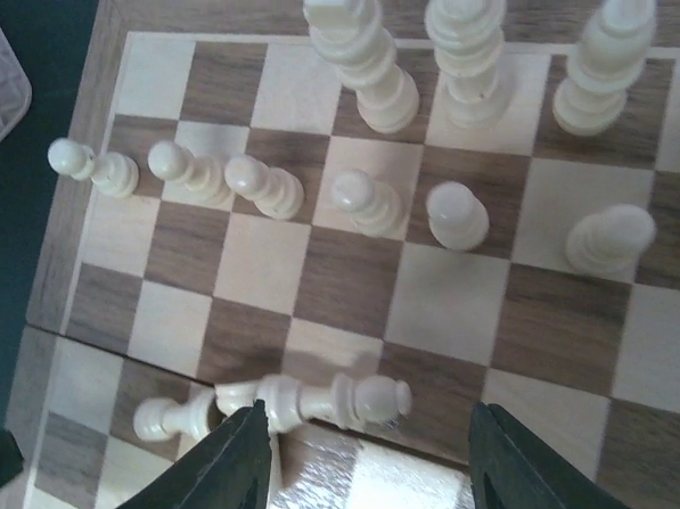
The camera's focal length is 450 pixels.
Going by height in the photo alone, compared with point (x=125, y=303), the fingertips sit lower.
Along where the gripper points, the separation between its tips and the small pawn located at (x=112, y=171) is 8 cm.
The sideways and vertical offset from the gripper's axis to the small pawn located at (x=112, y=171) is 9 cm to the left and 4 cm up.
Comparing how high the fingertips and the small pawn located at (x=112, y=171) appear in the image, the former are lower.
